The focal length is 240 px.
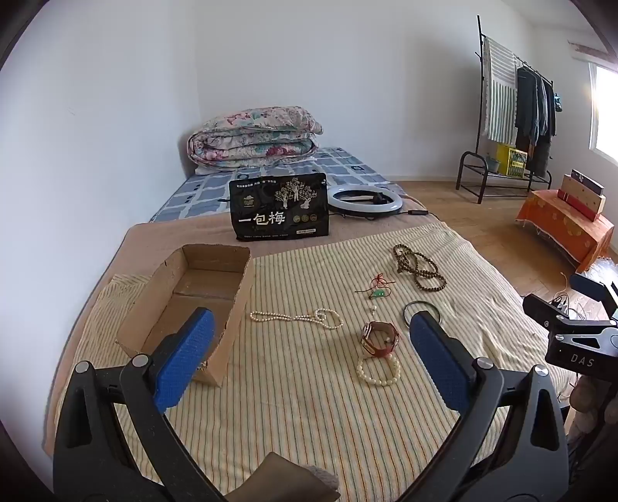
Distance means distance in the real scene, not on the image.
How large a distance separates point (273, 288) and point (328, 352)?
0.168 meters

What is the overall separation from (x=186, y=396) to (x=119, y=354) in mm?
160

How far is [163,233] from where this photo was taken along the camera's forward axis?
61.7 cm

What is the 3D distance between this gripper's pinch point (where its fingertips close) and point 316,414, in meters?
0.205

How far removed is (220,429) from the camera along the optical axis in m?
0.211

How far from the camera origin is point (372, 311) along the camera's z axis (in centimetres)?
37.7

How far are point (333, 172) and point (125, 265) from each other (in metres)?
0.968

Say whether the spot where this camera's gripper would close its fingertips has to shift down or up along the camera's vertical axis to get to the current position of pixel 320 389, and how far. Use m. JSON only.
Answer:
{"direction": "down", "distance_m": 0.154}

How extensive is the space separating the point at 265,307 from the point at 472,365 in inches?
14.23

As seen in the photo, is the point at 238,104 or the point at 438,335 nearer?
the point at 438,335

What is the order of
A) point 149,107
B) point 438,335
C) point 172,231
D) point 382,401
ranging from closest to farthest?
point 438,335 < point 382,401 < point 172,231 < point 149,107

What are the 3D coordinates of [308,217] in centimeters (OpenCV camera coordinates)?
(-0.4, -6.0, 56.3)

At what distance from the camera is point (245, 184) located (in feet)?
1.769

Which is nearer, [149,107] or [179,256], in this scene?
[179,256]

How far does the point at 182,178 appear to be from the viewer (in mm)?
1121

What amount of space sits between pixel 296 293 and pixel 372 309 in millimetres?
137

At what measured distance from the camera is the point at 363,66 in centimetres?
140.2

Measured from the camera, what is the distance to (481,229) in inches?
49.06

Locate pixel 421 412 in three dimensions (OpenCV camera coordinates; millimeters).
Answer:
(142, 214, 220)

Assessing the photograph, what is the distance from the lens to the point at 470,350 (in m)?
0.284

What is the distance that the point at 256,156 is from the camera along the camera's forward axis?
1.208m

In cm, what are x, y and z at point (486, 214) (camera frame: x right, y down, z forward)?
(131.9, -21.6, 141.3)

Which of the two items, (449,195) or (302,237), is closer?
(302,237)

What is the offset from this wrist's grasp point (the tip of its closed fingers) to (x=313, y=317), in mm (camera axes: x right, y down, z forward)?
(6, 86, 242)

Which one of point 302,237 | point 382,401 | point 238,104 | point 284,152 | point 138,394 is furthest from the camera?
point 238,104

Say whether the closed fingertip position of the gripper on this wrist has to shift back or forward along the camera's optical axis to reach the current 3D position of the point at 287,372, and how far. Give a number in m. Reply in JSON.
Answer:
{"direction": "forward", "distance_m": 0.159}

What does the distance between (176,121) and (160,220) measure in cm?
64.9
